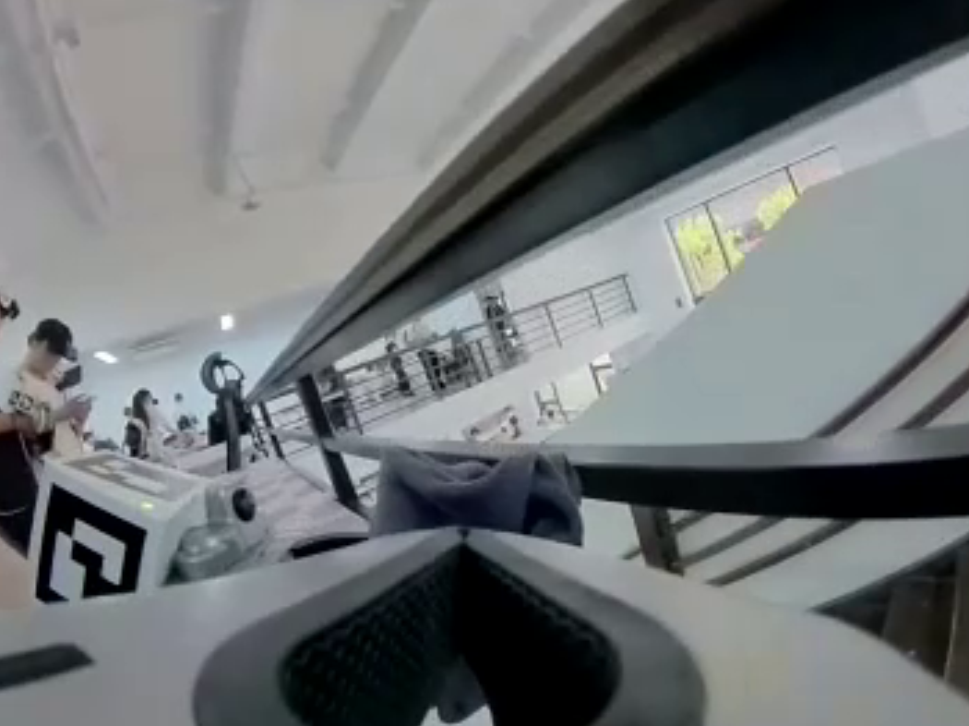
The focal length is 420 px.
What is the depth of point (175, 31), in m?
2.393
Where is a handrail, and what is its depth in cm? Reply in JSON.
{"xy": [751, 31], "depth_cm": 11.6}
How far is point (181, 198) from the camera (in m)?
4.418
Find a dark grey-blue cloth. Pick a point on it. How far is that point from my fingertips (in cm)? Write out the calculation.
Where the fingertips would meet: at (453, 531), depth ≈ 10.7 cm
Dark grey-blue cloth: at (530, 497), depth ≈ 16.7 cm
Ahead = object depth - fingertip depth = 16.7 - 10.7 = 6.0 cm
Right of the fingertips ≈ 2.8 cm
Down from the fingertips ≈ 1.5 cm
Total distance = sqrt(ahead^2 + right^2 + down^2) = sqrt(6.0^2 + 2.8^2 + 1.5^2) = 6.8 cm
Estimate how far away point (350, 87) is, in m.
4.040
